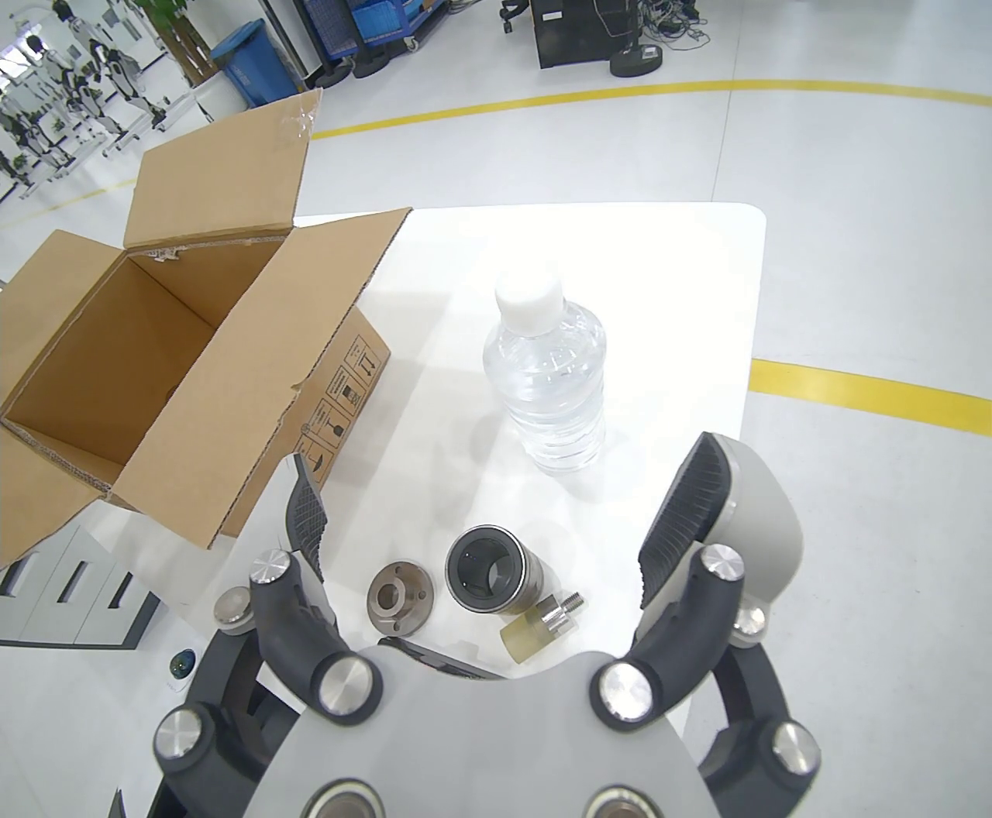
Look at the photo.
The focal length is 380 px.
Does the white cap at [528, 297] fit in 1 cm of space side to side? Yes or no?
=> No.
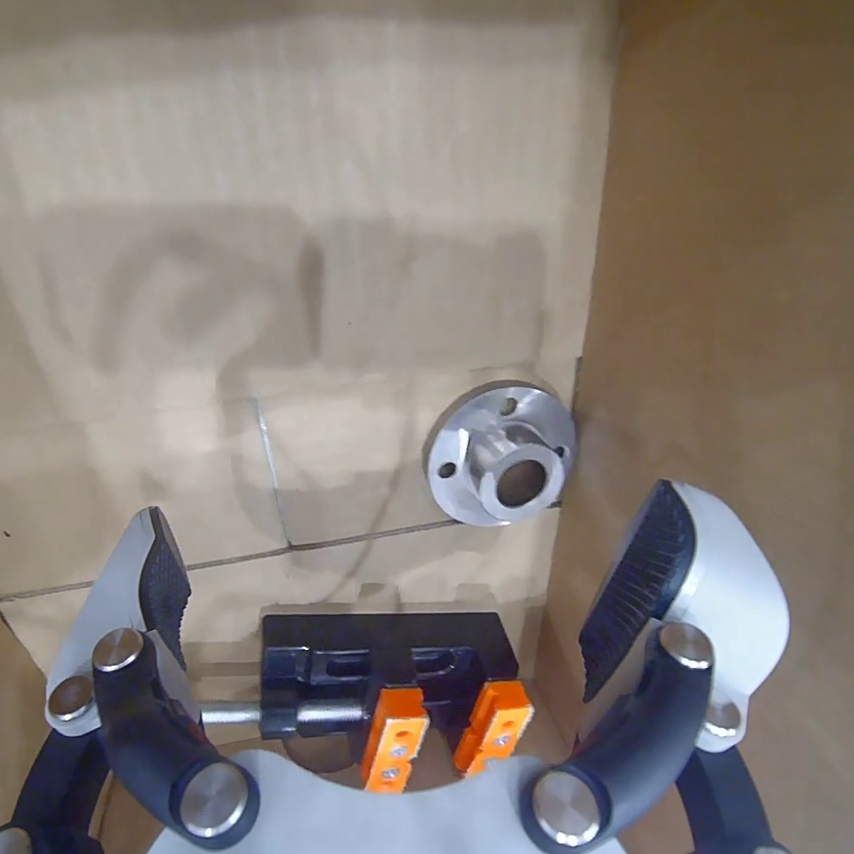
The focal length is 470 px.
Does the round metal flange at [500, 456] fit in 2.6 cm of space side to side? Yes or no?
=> No.
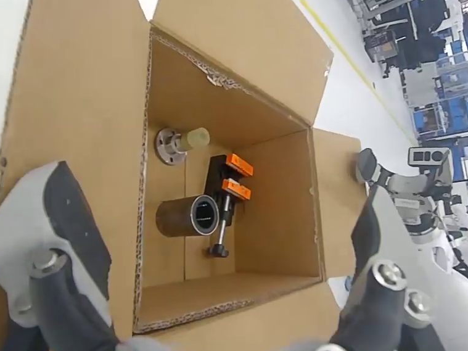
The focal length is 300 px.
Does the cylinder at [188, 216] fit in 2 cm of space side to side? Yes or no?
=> No.
